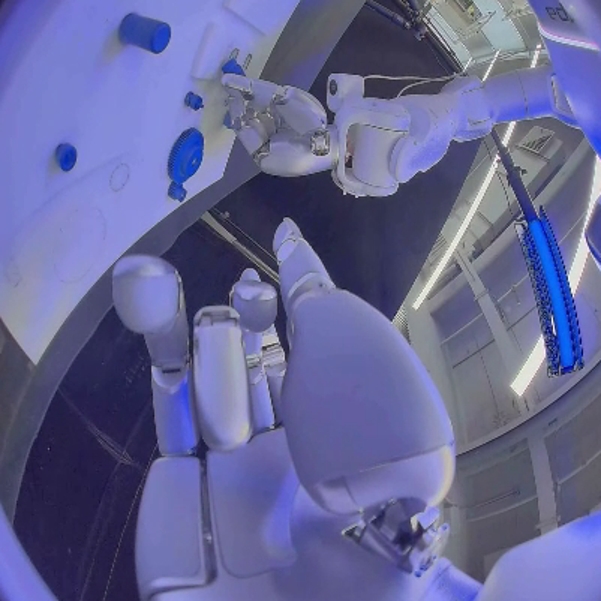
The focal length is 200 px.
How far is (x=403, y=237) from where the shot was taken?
1.160 meters

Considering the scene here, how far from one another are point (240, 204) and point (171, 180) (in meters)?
0.805

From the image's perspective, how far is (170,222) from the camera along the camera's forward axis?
0.280m

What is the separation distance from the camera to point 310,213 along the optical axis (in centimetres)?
106.5

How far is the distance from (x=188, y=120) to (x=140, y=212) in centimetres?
10.3

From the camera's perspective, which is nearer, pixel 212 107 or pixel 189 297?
pixel 212 107

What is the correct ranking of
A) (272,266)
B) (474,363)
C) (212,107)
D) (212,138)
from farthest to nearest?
(474,363)
(272,266)
(212,138)
(212,107)

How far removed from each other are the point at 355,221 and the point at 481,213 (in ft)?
10.447

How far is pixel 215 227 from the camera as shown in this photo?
901 mm

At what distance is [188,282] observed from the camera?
727 millimetres

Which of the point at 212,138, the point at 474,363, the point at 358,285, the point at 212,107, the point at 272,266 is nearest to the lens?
the point at 212,107

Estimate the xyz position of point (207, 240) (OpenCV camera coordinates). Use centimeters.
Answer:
(-39.7, -20.5, 79.9)

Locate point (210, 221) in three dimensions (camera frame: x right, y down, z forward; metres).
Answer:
(-0.442, -0.312, 0.910)

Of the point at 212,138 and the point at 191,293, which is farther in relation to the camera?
the point at 191,293

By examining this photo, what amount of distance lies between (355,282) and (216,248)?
83.9 centimetres

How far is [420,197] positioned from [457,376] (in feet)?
6.888

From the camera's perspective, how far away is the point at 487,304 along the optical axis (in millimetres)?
1717

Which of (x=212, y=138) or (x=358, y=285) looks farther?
(x=358, y=285)

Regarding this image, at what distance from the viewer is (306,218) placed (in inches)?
42.32

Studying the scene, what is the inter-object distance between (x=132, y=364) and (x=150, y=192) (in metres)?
0.600

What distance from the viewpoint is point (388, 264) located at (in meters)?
1.217

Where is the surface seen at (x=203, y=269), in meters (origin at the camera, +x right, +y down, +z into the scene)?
(-0.401, -0.104, 0.774)

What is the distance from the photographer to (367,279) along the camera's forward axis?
4.094ft
